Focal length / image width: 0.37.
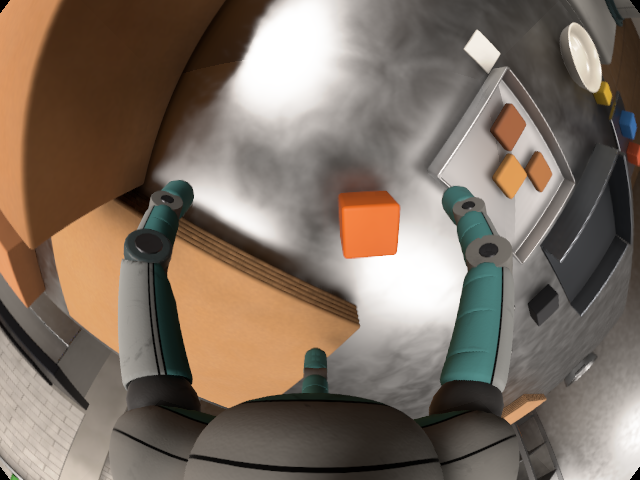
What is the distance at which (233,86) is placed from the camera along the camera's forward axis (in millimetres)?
176

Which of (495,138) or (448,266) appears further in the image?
(448,266)

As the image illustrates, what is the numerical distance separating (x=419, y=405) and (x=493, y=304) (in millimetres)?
615

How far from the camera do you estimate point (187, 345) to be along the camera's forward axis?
284 mm

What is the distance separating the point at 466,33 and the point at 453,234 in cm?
23.0

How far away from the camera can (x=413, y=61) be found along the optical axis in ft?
0.537

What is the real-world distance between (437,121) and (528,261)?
270 millimetres

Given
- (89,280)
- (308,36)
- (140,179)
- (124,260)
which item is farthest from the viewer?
(89,280)

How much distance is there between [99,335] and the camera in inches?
12.05

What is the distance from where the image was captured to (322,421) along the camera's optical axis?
0.023 meters

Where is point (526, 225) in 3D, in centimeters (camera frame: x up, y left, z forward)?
(2.0, -28.2, 23.6)

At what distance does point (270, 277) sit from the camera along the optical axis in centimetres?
24.4

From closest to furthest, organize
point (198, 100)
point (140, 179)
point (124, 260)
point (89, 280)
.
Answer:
point (124, 260), point (198, 100), point (140, 179), point (89, 280)

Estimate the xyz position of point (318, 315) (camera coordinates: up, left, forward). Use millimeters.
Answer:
(-82, 2, 247)

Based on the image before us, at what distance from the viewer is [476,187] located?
216 mm

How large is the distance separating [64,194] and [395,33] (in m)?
0.305

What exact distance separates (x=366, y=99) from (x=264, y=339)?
0.934 feet

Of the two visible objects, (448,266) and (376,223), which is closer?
(376,223)

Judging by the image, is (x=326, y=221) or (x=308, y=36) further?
(x=326, y=221)

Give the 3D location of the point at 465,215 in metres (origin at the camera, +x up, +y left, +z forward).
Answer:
(0.013, -0.076, 0.107)

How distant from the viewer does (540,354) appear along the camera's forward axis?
1.403 feet

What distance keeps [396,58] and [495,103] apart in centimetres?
11.8

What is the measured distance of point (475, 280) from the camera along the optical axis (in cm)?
7.3
